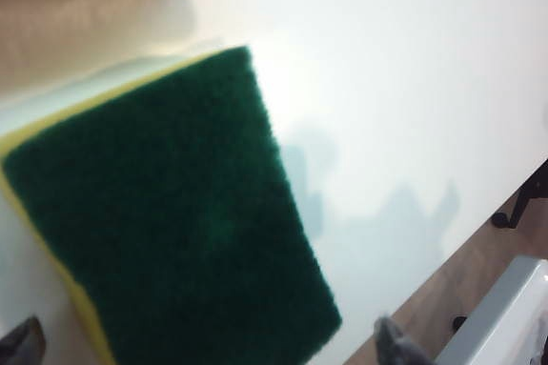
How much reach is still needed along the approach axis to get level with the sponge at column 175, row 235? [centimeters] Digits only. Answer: 2.4
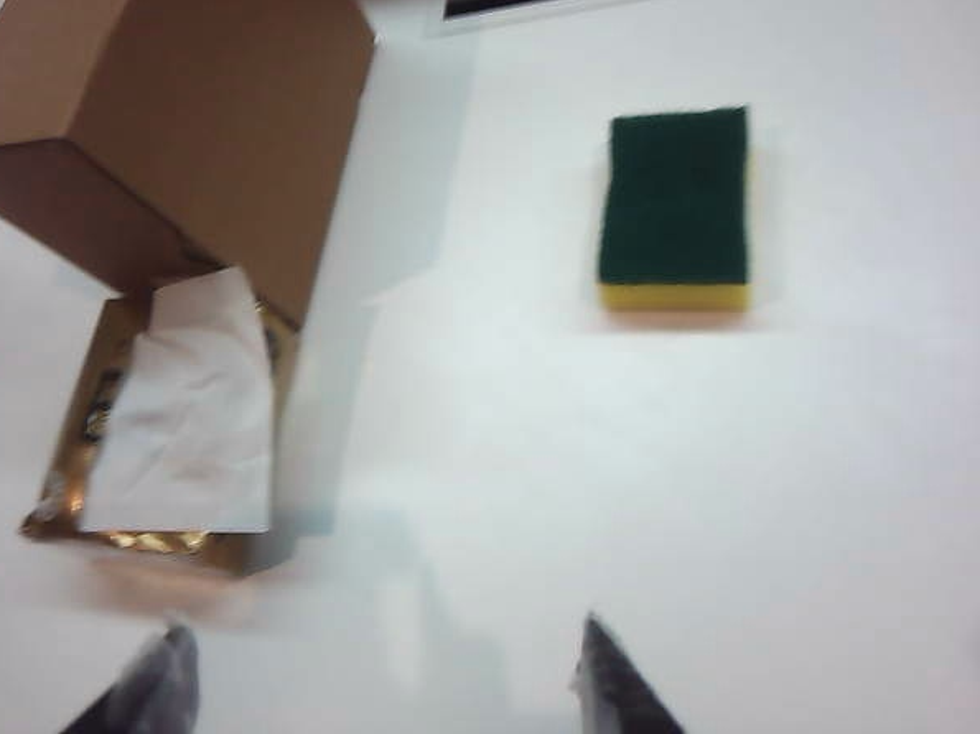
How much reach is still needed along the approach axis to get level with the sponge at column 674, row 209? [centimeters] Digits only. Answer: 28.5
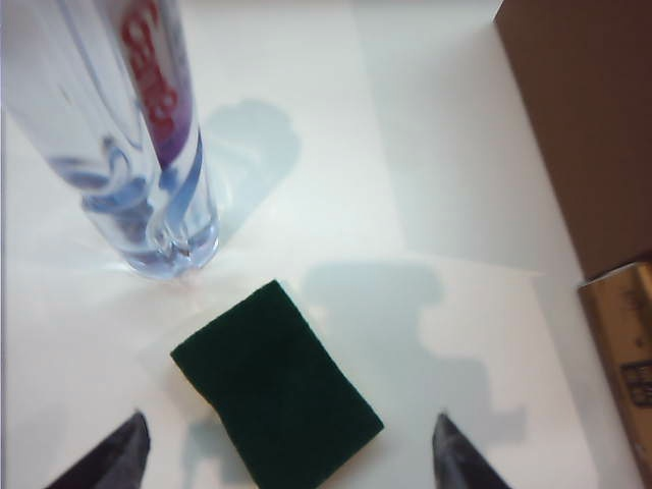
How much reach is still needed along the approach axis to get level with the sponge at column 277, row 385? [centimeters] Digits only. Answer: 11.5
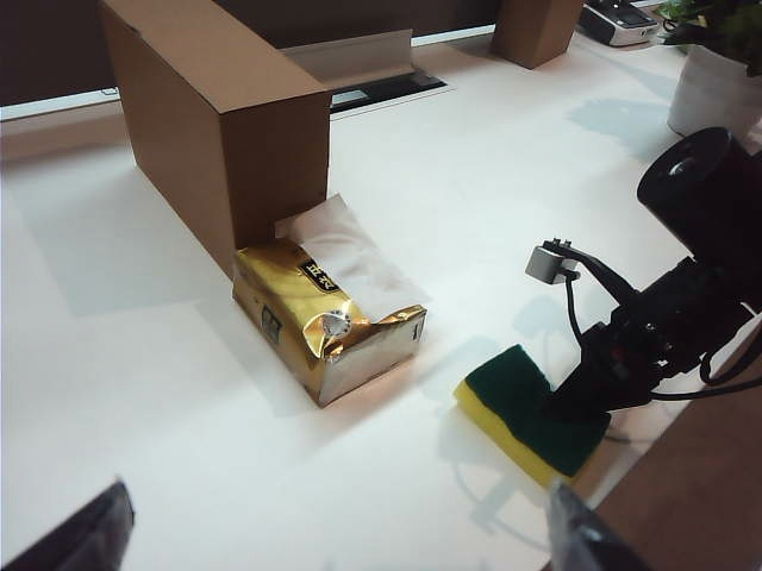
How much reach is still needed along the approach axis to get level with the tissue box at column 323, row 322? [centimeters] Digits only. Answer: 26.5
